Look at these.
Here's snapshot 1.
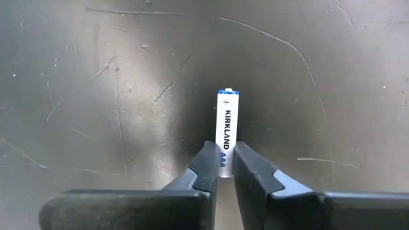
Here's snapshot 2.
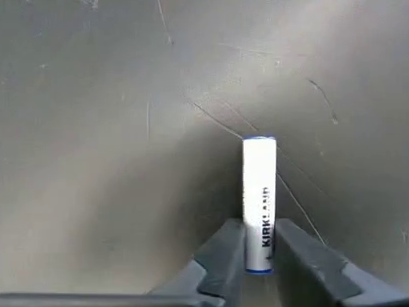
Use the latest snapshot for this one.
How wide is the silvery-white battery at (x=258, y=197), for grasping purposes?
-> 0.4 inches
